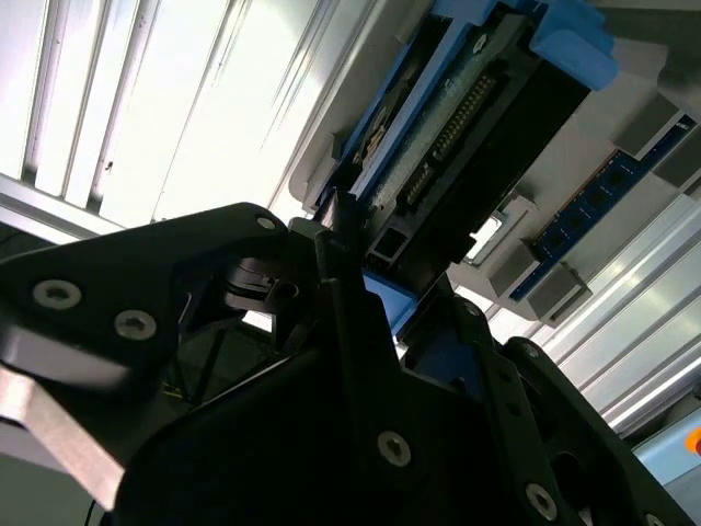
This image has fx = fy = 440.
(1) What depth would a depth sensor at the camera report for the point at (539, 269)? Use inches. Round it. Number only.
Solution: 11
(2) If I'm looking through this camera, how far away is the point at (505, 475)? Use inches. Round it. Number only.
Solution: 3
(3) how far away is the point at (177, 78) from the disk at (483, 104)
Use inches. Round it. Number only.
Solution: 8
